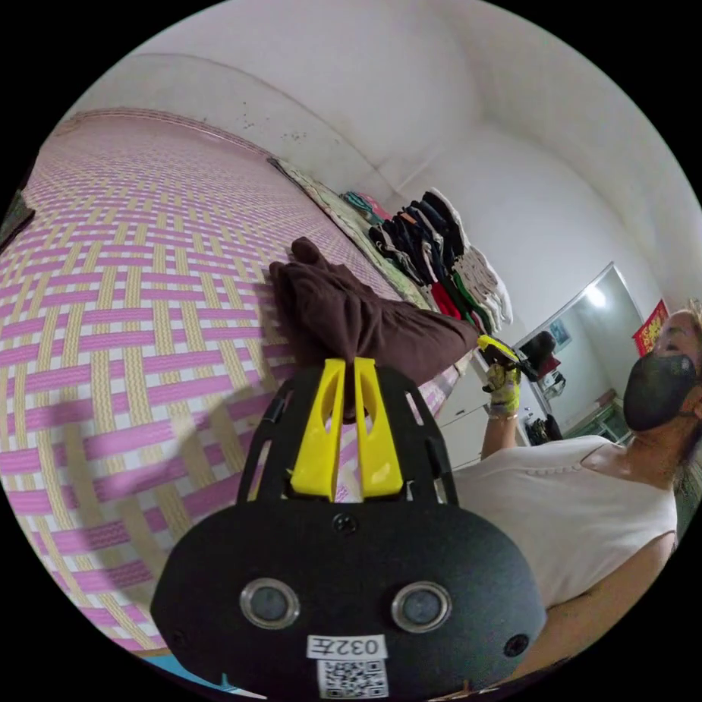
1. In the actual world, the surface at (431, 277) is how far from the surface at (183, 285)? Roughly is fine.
1281 mm
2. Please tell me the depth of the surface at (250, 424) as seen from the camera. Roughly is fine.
158 mm
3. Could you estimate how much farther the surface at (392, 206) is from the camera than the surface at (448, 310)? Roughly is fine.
1260 mm
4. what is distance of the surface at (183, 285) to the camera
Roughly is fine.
184 mm
